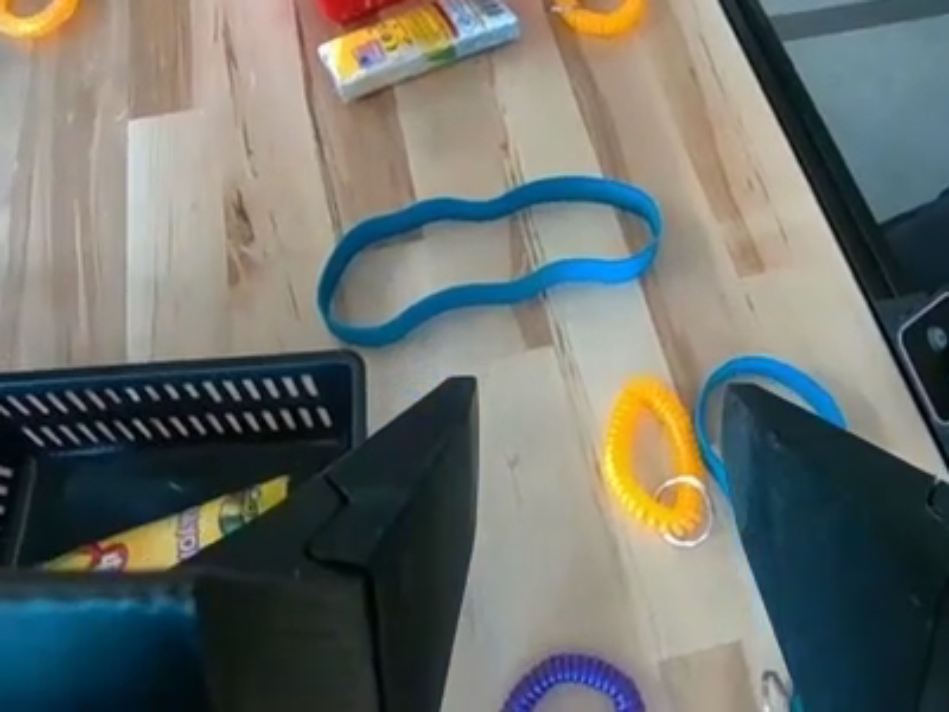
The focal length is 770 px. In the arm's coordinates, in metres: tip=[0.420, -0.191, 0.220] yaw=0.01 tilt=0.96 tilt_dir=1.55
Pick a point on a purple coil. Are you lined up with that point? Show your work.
Purple coil: pixel (570, 668)
Going straight down, the gripper lands at: (541, 666)
Offset right in the image ~ 0.010 m
Offset up in the image ~ 0.000 m
Image right, in the arm's axes = (cos(yaw), sin(yaw)) = (cos(0.01), sin(0.01)) = (1.000, 0.010)
Image up, in the arm's axes = (-sin(yaw), cos(yaw)) = (-0.010, 1.000)
Move = offset right * image right + offset up * image up = 0.010 * (1.000, 0.010) + 0.000 * (-0.010, 1.000) = (0.010, 0.000) m
New position = tip + move = (0.420, -0.191) + (0.010, 0.000) = (0.430, -0.191) m
Distance to move = sqrt(0.010**2 + 0.000**2) = 0.010 m
Lined up (within 0.02 m)? 0.010 < 0.02, so yes
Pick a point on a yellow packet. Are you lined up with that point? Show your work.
Yellow packet: pixel (155, 547)
Going straight down, the gripper lands at: (541, 666)
Offset right in the image ~ -0.132 m
Offset up in the image ~ 0.031 m
Image right, in the arm's axes = (cos(yaw), sin(yaw)) = (cos(0.01), sin(0.01)) = (1.000, 0.010)
Image up, in the arm's axes = (-sin(yaw), cos(yaw)) = (-0.010, 1.000)
Move = offset right * image right + offset up * image up = -0.132 * (1.000, 0.010) + 0.031 * (-0.010, 1.000) = (-0.132, 0.030) m
New position = tip + move = (0.420, -0.191) + (-0.132, 0.030) = (0.288, -0.161) m
Distance to move = sqrt((-0.132)**2 + 0.030**2) = 0.135 m
Lined up (within 0.02 m)? 0.135 >= 0.02, so no
